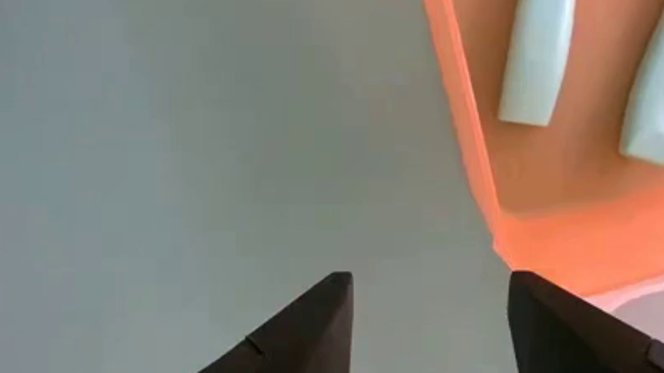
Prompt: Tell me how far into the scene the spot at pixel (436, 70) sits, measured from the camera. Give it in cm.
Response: 19.2cm.

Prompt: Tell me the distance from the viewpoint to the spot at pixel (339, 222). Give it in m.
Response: 0.200m.

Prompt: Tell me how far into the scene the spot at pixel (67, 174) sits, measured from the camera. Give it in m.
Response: 0.205m.

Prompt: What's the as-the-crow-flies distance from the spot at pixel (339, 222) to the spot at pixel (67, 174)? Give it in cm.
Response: 9.9cm.

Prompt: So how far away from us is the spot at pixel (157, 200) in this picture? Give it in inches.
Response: 8.0in.

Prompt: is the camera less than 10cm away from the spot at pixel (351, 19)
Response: No.

